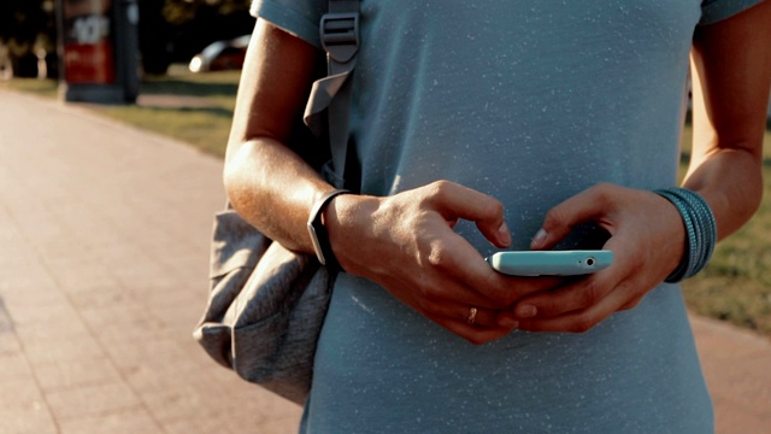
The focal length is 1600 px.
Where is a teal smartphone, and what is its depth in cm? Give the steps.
Pixel: (551, 262)
Edges: (489, 263), (612, 261)
Size in the image = √((612 − 489)² + (263 − 261)²) = 123 px
Real size ≈ 7.1 cm
Distance = focal length × real size ÷ size in the image = 1600 × 7.1 ÷ 123 = 92.4 cm
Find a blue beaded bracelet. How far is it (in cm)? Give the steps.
Pixel: (693, 232)
Edges: (688, 189), (695, 274)
Size in the image = √((695 − 688)² + (274 − 189)²) = 85 px
Real size ≈ 5.6 cm
Distance = focal length × real size ÷ size in the image = 1600 × 5.6 ÷ 85 = 105.4 cm
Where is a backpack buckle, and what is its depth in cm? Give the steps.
Pixel: (340, 35)
Edges: (339, 12), (342, 62)
Size in the image = √((342 − 339)² + (62 − 12)²) = 50 px
Real size ≈ 3.3 cm
Distance = focal length × real size ÷ size in the image = 1600 × 3.3 ÷ 50 = 105.6 cm
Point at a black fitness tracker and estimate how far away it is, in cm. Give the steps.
Pixel: (322, 230)
Edges: (323, 195), (323, 264)
Size in the image = 264 − 195 = 69 px
Real size ≈ 4.5 cm
Distance = focal length × real size ÷ size in the image = 1600 × 4.5 ÷ 69 = 104.3 cm
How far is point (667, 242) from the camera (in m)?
1.026
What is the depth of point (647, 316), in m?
1.070
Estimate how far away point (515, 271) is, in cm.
92.6
